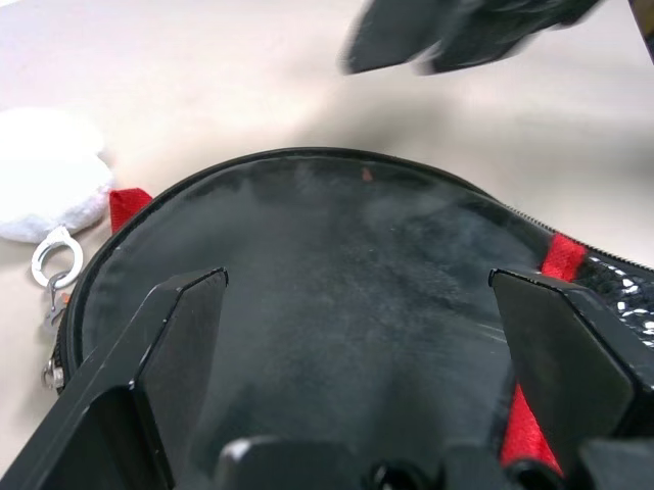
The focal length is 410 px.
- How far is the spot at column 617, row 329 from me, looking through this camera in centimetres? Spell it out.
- Seven centimetres.
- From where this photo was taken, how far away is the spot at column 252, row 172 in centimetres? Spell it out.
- Twenty centimetres.
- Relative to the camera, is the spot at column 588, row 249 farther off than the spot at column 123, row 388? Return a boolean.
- True
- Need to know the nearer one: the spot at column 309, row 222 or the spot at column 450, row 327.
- The spot at column 450, row 327.
